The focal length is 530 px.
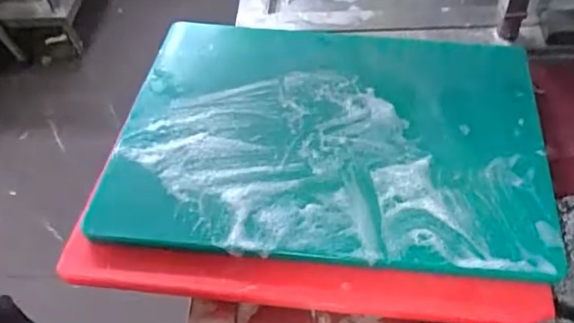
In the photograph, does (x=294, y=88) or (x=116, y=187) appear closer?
(x=116, y=187)

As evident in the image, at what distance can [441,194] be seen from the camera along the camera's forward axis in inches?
22.47

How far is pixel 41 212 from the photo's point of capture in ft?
7.32

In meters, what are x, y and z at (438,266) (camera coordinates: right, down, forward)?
(0.153, 0.106, 0.521)

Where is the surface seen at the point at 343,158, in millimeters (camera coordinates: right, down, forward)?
(66, -4, 606)

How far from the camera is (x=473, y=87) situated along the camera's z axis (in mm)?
663

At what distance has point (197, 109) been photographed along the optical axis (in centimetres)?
66.5

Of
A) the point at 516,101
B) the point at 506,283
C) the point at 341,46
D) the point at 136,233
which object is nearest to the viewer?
the point at 506,283

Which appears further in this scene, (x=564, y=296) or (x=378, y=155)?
(x=378, y=155)

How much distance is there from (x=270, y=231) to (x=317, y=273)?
6.5cm

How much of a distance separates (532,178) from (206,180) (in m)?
0.37

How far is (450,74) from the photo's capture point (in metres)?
0.68

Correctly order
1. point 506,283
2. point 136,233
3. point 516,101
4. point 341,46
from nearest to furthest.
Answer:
point 506,283
point 136,233
point 516,101
point 341,46

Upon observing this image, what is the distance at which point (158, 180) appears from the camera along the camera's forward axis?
1.970ft

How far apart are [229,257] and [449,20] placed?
1.781 ft

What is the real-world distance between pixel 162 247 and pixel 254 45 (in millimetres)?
312

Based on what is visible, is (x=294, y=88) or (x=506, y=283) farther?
(x=294, y=88)

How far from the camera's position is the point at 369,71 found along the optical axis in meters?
0.69

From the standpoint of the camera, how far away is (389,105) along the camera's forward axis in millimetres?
650

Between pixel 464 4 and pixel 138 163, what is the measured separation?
1.961ft

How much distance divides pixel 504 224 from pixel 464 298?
9.6 centimetres

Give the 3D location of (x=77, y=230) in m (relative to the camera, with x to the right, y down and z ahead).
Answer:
(-0.216, 0.072, 0.576)

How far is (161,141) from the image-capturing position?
0.64m
